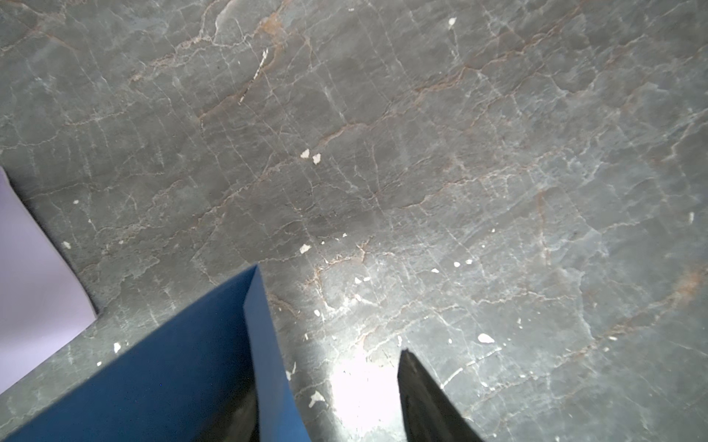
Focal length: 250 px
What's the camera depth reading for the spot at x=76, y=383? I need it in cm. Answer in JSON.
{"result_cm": 16.0}

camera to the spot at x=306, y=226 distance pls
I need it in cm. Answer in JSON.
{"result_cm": 15.1}

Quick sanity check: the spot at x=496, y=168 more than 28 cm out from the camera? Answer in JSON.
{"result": false}

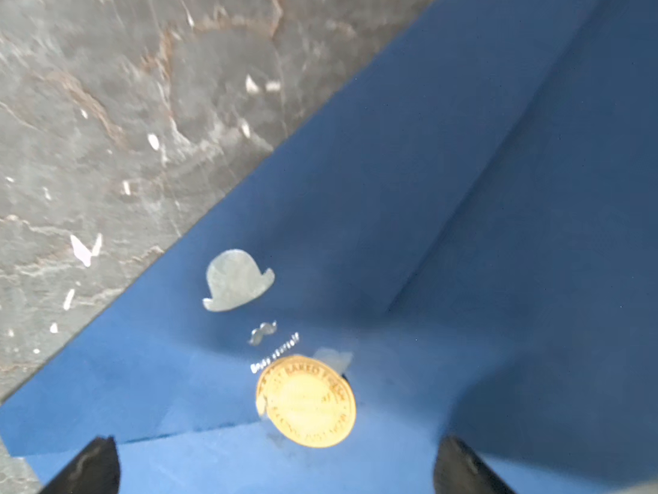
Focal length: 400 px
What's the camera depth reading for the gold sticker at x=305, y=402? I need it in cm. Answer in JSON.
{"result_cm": 11.4}

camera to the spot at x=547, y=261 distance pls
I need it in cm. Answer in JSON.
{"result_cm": 9.5}

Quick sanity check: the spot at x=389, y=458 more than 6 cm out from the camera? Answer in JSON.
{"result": true}

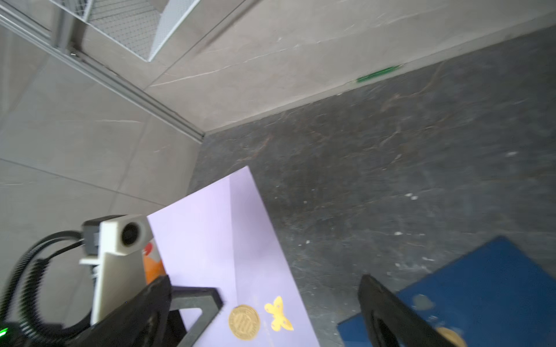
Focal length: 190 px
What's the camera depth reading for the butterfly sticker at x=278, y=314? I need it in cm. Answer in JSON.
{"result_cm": 14.3}

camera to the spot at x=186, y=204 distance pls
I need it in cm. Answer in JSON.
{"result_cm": 16.2}

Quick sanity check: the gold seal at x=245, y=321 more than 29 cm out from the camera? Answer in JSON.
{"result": false}

